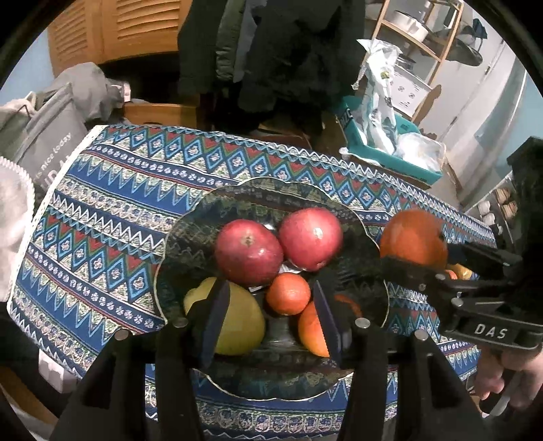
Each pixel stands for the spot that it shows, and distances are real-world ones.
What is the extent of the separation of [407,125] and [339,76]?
38.8 cm

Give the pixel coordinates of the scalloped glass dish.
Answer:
[353,249]

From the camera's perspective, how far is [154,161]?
27.4cm

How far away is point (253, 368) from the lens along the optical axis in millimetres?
176

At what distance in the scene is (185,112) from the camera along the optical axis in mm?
594

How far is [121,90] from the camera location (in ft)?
1.62

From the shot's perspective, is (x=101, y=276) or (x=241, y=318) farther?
(x=101, y=276)

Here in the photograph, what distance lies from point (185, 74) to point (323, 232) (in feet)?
1.73

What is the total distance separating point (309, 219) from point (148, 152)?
268mm

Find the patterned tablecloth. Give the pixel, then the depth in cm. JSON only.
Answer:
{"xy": [101, 217], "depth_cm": 22.3}

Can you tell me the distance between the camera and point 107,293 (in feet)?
0.61

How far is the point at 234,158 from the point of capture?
29.8cm

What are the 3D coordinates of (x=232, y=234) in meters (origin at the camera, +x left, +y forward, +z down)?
(0.036, 0.198, 0.006)

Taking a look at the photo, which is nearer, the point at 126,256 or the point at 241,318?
the point at 241,318

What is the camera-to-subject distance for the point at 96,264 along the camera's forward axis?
7.73 inches

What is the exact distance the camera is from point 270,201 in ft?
0.90

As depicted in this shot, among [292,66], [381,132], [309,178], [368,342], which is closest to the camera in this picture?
[368,342]

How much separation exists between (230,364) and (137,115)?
33.42 inches

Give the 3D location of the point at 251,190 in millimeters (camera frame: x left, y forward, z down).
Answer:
(24, 268, -50)
